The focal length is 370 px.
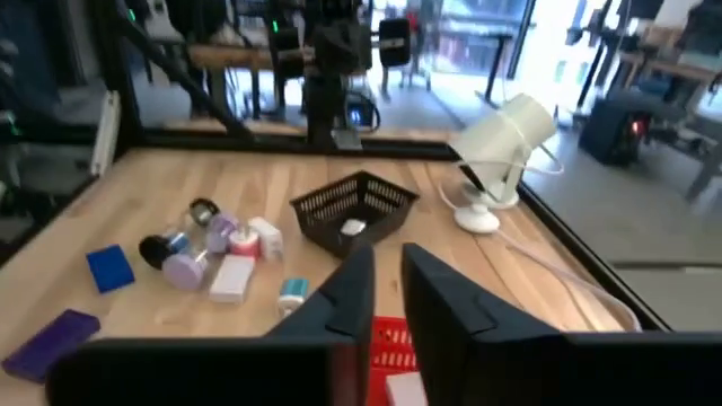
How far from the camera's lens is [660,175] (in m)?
2.957

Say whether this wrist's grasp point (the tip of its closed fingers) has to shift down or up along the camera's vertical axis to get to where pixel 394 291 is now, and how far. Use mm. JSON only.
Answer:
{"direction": "down", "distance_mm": 89}

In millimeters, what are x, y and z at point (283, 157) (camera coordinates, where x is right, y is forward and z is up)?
(-149, 733, 87)

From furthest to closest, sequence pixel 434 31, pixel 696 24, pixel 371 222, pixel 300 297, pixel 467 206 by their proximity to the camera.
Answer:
pixel 434 31 > pixel 696 24 > pixel 467 206 > pixel 371 222 > pixel 300 297

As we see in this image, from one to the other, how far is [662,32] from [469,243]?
3.783m

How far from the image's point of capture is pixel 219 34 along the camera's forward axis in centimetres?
179.4

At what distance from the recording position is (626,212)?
236.8 centimetres

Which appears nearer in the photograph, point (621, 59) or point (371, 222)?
point (371, 222)

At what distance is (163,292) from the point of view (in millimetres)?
402

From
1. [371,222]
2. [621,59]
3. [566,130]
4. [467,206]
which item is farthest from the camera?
[566,130]

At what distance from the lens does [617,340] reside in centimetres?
3.6

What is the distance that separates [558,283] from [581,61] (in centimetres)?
398.5

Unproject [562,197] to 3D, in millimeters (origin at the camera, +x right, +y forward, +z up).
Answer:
(1372, 2468, 20)

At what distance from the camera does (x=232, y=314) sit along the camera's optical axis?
387mm

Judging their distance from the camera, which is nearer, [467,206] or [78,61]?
[467,206]

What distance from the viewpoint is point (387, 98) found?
3.816 metres

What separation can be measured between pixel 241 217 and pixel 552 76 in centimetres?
439.1

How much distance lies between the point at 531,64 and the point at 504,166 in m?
4.206

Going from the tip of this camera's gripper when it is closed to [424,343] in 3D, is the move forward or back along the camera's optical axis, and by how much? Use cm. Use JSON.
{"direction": "back", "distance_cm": 2.4}

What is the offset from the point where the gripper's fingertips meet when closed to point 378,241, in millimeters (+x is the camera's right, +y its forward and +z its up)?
(17, 407, -39)

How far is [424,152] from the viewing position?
2.554ft

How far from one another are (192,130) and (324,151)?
0.923 feet

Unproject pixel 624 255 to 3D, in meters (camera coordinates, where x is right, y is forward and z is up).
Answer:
(1.428, 1.961, -0.293)

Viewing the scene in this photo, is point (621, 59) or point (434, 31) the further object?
point (434, 31)

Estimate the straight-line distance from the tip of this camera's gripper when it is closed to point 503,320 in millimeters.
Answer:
49

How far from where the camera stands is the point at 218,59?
1.570m

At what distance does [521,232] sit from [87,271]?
58.4 centimetres
